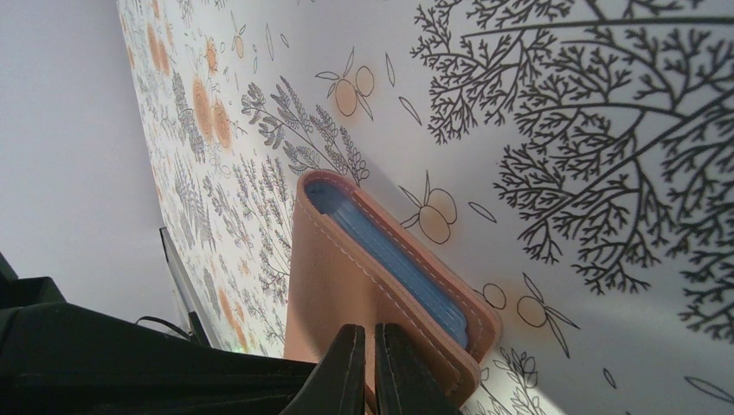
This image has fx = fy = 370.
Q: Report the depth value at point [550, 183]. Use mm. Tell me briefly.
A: That's 67 millimeters.
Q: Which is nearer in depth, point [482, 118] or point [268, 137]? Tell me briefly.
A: Point [482, 118] is closest.
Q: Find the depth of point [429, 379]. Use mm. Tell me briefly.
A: Point [429, 379] sits about 64 millimeters away.
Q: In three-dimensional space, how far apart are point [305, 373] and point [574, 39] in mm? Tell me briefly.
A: About 107 millimeters, straight-line.
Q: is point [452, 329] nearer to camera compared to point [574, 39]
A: no
